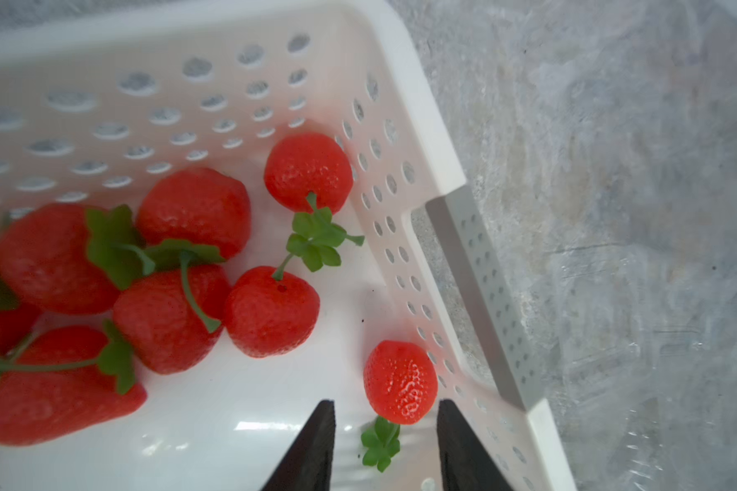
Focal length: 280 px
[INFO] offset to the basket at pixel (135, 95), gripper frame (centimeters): 7.0 left / 9.0 up / 2.4 forward
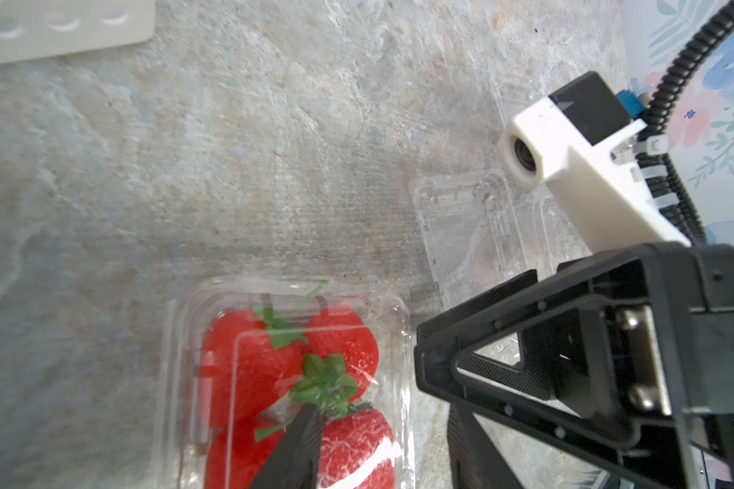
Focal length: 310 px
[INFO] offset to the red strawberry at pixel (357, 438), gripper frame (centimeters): 1.2 left / 4.2 down / 1.9 forward
